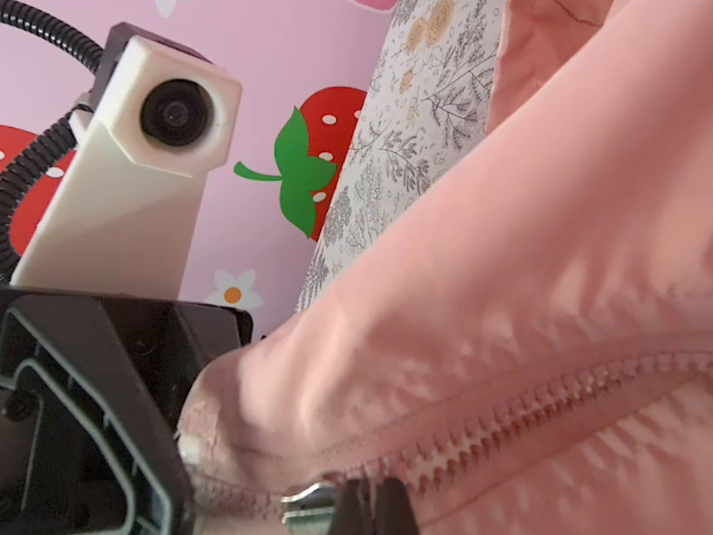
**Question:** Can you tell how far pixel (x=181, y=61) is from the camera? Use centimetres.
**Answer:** 15 centimetres

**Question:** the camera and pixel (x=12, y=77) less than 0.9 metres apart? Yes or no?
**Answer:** yes

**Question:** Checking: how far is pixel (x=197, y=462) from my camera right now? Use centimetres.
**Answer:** 12 centimetres

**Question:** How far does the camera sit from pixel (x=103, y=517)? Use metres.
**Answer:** 0.12 metres

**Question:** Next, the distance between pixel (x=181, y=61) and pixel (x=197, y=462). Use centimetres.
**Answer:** 9 centimetres

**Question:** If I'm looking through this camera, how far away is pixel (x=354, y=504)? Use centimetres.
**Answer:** 9 centimetres

